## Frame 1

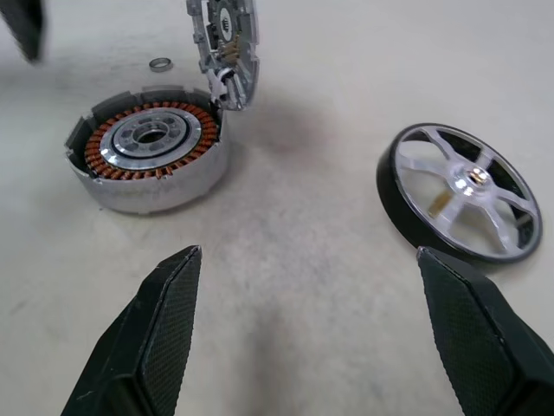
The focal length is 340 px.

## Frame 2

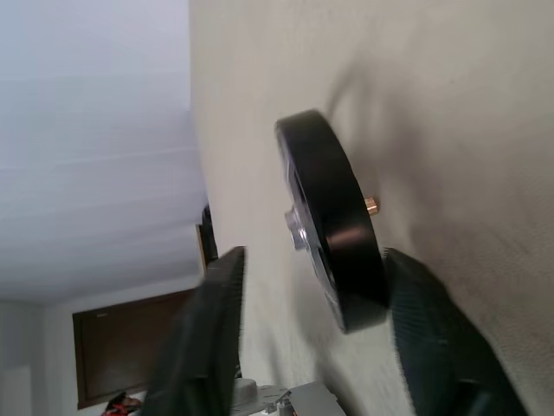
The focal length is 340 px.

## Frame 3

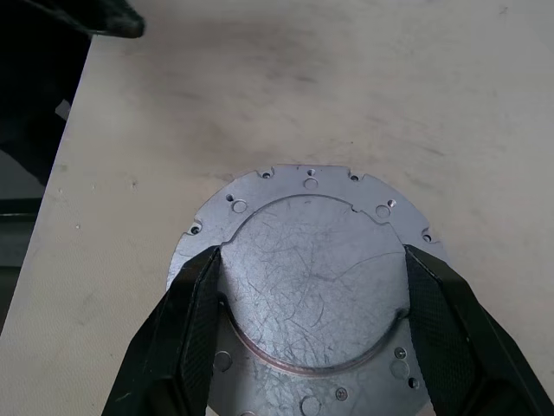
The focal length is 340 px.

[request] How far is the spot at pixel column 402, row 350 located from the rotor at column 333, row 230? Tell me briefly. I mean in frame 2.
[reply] Looks like 33 millimeters.
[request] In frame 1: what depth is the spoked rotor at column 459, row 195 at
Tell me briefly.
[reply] 140 millimeters, roughly.
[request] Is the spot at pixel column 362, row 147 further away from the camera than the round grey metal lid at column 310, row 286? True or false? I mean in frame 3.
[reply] True.
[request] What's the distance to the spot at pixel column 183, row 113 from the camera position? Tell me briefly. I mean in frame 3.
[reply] 174 millimeters.
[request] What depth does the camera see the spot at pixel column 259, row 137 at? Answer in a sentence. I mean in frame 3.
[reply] It's about 167 millimeters away.
